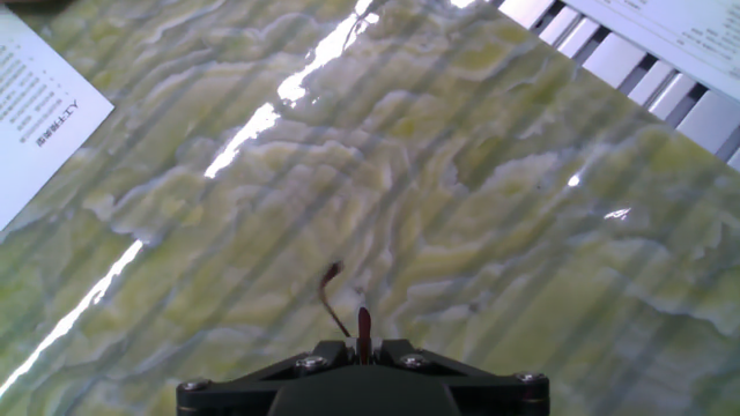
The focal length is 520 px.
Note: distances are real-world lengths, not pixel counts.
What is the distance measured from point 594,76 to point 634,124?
0.045m

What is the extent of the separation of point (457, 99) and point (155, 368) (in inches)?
11.95

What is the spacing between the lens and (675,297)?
1.127ft

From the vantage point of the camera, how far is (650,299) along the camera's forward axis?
346 millimetres

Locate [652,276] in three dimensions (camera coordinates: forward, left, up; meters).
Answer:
(0.349, -0.185, -0.049)

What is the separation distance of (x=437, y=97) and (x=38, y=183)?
342 millimetres

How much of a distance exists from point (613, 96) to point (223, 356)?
1.121ft

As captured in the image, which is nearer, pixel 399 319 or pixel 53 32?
pixel 399 319

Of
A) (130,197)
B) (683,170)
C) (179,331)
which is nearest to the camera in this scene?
(683,170)

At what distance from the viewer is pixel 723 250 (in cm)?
34.5

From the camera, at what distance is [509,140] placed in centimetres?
38.7

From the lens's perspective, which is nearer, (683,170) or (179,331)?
(683,170)

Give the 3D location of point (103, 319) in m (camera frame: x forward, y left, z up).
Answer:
(0.406, 0.209, -0.090)

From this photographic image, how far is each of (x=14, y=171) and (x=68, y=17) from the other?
0.149 meters

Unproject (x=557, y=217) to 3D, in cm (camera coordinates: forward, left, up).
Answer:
(36.8, -13.0, -1.0)

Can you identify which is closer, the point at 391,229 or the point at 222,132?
the point at 391,229

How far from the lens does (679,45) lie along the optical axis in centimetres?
38.3

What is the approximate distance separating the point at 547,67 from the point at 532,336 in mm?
198

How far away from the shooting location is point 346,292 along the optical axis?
1.247 ft

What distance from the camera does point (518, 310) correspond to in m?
0.358

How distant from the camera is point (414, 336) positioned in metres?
0.365

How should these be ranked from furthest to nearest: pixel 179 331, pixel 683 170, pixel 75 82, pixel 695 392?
pixel 75 82 > pixel 179 331 > pixel 683 170 > pixel 695 392

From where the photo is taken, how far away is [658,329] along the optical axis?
340mm
